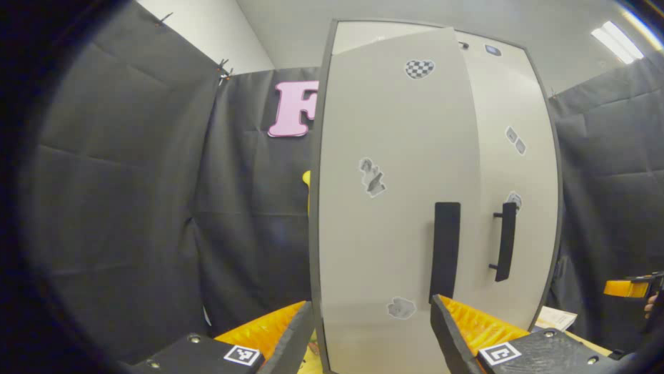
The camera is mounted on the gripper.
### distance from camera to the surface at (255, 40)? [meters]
1.81

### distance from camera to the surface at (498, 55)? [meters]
0.37

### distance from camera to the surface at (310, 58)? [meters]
2.31

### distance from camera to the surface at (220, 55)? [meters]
1.34

